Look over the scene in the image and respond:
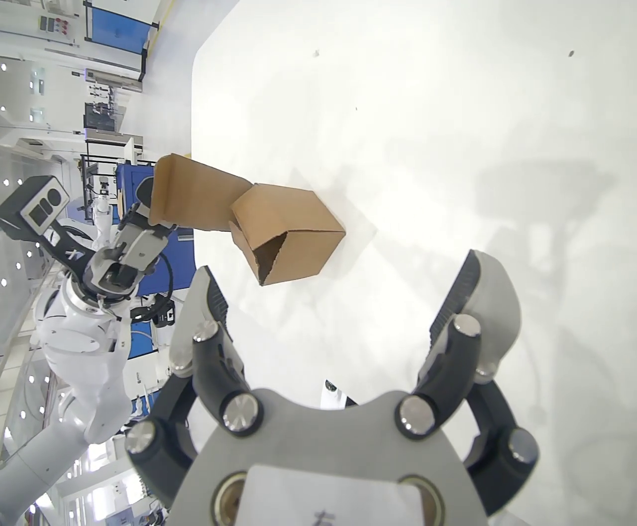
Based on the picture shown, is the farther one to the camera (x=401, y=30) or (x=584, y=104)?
(x=401, y=30)

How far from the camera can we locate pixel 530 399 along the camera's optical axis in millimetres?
162

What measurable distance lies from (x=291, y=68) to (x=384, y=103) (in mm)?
178

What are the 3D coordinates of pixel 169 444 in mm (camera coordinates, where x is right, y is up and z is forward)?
(-44, -53, 62)

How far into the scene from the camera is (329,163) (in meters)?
0.282

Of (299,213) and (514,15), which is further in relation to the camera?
(299,213)

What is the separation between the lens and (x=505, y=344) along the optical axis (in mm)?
71

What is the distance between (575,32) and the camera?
12.7cm

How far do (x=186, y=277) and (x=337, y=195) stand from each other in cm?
125.0

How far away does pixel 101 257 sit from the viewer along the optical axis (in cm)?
24.6

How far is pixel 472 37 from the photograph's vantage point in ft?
0.553

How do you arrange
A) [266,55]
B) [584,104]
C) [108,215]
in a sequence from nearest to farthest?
[584,104] → [266,55] → [108,215]

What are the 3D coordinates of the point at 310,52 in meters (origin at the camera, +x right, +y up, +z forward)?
(-0.022, 0.253, 0.292)

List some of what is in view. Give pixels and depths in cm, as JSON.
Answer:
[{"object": "counter", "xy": [448, 99], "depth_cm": 18.5}, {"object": "white label", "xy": [323, 503], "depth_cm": 4.3}, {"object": "carton", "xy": [288, 234], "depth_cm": 22.4}]

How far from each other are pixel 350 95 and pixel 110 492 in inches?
266.49

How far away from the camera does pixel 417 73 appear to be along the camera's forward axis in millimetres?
201

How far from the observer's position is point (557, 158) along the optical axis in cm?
14.3

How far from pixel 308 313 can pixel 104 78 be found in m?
6.327
